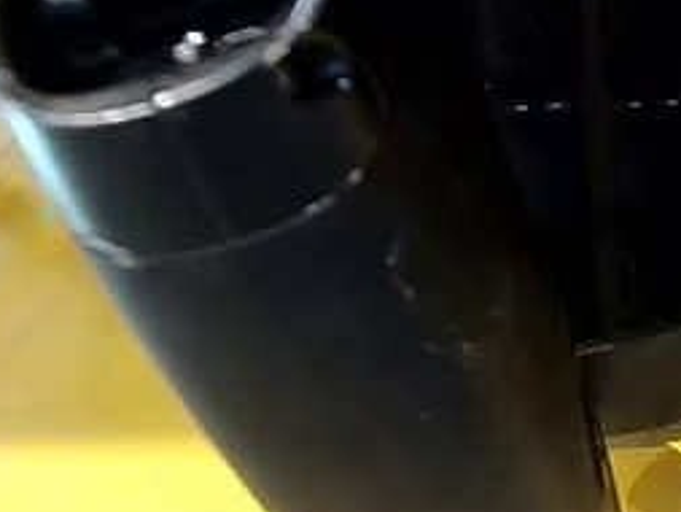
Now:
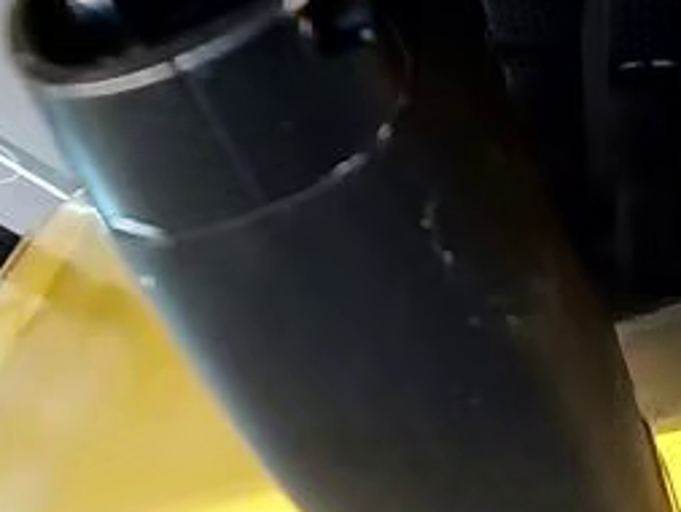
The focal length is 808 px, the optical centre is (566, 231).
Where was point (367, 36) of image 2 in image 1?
on the gripper
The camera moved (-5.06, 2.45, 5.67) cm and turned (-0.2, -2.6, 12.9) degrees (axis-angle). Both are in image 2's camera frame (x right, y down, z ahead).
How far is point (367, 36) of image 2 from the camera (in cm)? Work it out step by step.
Same point in image 1: it moves with the camera, so can't triangulate
Depth ≈ 5.3 cm
